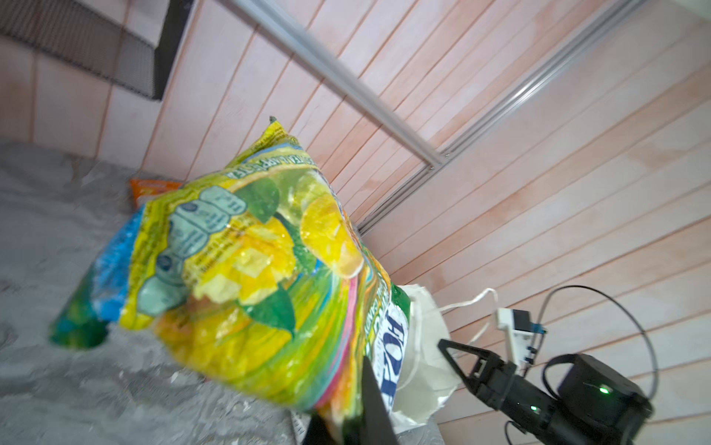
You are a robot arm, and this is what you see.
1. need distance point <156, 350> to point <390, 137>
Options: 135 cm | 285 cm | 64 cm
64 cm
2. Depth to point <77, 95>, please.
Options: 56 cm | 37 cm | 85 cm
37 cm
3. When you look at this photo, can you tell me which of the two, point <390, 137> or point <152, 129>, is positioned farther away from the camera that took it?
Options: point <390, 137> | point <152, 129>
point <390, 137>
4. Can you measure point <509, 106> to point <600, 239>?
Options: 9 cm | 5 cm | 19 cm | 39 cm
39 cm
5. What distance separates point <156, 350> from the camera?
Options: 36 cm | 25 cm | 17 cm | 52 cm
36 cm
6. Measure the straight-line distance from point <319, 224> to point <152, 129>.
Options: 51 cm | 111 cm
51 cm
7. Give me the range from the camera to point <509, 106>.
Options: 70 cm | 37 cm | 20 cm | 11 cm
70 cm
